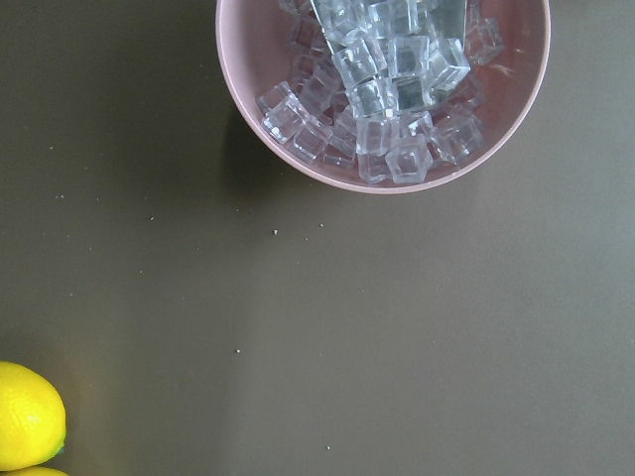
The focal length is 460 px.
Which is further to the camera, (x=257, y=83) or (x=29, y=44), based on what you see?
(x=29, y=44)

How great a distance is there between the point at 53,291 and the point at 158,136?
0.488ft

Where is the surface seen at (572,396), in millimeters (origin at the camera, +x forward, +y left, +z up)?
(371, -206, -130)

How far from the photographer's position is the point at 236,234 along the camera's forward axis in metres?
0.367

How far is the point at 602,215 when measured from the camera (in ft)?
1.220

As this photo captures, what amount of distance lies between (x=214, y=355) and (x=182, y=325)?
0.035m

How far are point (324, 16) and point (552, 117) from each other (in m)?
0.210

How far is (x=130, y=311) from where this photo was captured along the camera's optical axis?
36.5 cm

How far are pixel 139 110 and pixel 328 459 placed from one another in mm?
318

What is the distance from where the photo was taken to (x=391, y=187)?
274 millimetres

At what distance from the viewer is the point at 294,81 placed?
0.339 metres

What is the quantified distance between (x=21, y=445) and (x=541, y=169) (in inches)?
17.15

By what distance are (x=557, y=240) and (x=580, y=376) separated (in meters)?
0.112

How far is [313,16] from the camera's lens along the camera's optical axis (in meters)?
0.331

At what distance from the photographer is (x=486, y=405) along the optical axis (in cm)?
37.0

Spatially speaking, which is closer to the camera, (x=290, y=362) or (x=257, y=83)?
(x=257, y=83)

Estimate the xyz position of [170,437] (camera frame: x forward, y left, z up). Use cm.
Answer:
(36.5, 11.8, -16.1)

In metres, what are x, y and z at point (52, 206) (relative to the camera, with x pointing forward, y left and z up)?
(0.364, 0.212, 0.024)

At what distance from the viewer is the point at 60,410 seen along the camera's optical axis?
0.340m

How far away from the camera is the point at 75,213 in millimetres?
364
